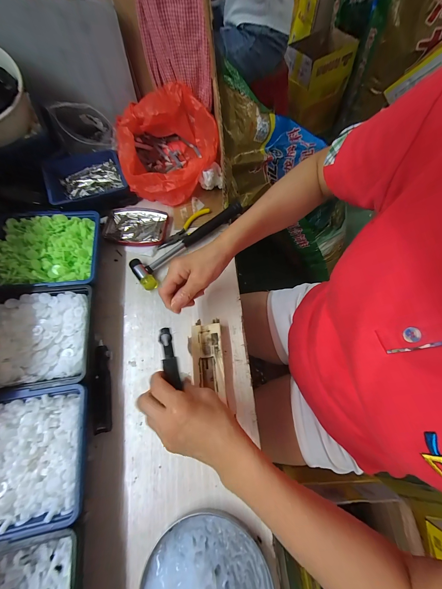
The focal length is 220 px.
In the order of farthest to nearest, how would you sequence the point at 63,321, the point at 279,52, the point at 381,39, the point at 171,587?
the point at 381,39 → the point at 279,52 → the point at 63,321 → the point at 171,587

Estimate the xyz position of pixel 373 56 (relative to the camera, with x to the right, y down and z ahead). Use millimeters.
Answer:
(728, -1135, 1072)

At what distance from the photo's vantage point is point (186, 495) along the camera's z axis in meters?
0.289

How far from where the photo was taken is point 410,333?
0.191 meters

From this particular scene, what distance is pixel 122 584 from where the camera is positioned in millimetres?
264

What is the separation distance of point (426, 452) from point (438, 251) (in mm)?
153

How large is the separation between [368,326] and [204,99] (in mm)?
514

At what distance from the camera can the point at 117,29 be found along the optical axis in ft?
1.270

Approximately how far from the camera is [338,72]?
118.6cm

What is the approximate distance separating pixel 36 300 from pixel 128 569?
0.365m

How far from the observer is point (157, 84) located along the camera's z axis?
0.469 metres

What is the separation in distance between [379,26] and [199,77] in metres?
1.263

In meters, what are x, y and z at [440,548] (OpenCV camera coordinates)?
(0.497, 0.576, 0.509)

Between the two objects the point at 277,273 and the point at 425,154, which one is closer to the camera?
the point at 425,154

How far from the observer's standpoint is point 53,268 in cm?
35.8

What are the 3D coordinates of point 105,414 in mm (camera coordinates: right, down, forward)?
(-163, 170, 318)

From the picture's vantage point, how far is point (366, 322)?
228 mm

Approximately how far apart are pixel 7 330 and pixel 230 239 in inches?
13.39

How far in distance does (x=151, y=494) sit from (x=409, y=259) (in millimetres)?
395

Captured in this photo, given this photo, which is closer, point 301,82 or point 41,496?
point 41,496

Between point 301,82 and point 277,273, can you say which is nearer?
point 277,273

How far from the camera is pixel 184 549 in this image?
0.265m

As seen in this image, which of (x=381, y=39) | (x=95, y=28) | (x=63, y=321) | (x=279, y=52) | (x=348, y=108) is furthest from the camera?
(x=348, y=108)
